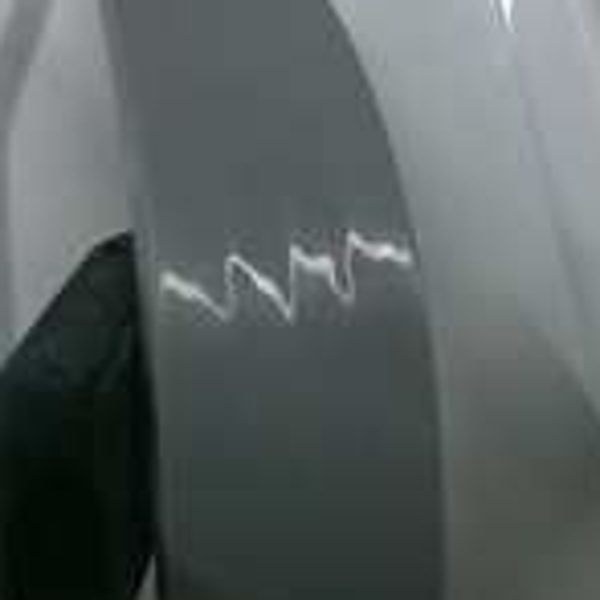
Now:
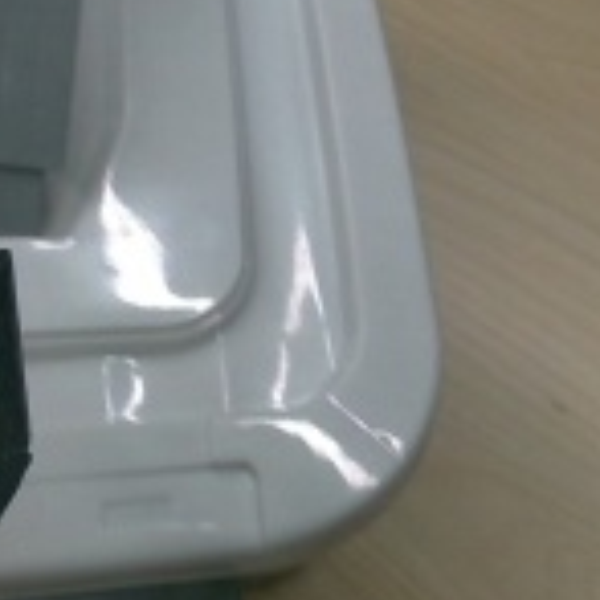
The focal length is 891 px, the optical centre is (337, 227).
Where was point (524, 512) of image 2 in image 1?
out of view
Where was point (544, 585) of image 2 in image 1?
out of view
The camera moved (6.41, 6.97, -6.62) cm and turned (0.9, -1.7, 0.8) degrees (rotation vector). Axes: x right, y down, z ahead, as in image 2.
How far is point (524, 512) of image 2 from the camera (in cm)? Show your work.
Match in image 1: out of view, so can't triangulate
Depth ≈ 27.7 cm
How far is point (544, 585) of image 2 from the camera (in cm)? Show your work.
Match in image 1: out of view, so can't triangulate
Depth ≈ 26.4 cm
